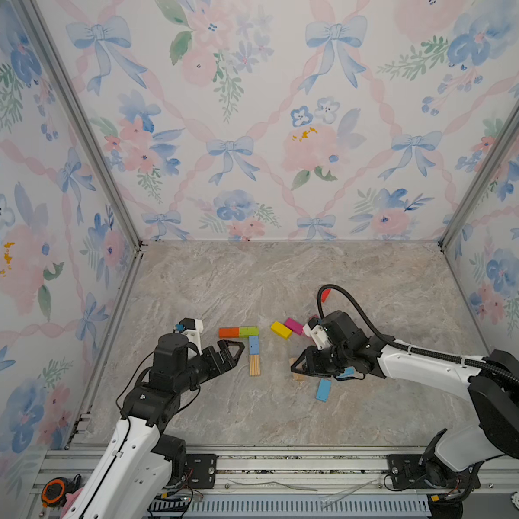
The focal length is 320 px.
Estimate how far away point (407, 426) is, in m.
0.829
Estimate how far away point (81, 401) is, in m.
0.915
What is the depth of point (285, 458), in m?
0.788
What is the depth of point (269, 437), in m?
0.810
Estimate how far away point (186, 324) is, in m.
0.733
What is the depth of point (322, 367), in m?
0.765
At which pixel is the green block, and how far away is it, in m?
(244, 331), 0.982 m
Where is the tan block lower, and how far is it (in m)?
(254, 360), 0.923 m
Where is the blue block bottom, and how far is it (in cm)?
(325, 386), 88.4 cm
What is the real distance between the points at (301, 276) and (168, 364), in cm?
64.3
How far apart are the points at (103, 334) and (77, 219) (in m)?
0.377
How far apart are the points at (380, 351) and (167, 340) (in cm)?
41.5
